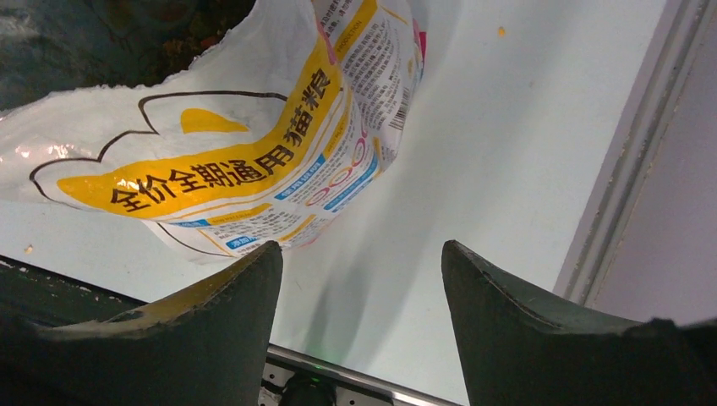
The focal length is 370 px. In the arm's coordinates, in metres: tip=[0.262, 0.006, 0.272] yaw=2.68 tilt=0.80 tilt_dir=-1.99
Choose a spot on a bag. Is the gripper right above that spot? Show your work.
Bag: pixel (232, 152)
Going straight down, the gripper lands at: (371, 200)
Error right in the image ≈ -0.052 m
Error up in the image ≈ 0.039 m
Image right, in the arm's axes = (cos(yaw), sin(yaw)) = (cos(2.68), sin(2.68)) = (-0.895, 0.445)
Image up, in the arm's axes = (-sin(yaw), cos(yaw)) = (-0.445, -0.895)
Move = error right × image right + error up × image up = -0.052 × (-0.895, 0.445) + 0.039 × (-0.445, -0.895) = (0.029, -0.058) m
New position = tip + move = (0.262, 0.006) + (0.029, -0.058) = (0.291, -0.052) m
Distance to move = √(0.029² + (-0.058)²) = 0.065 m
Lined up (within 0.02 m)? 0.065 ≥ 0.02, so no
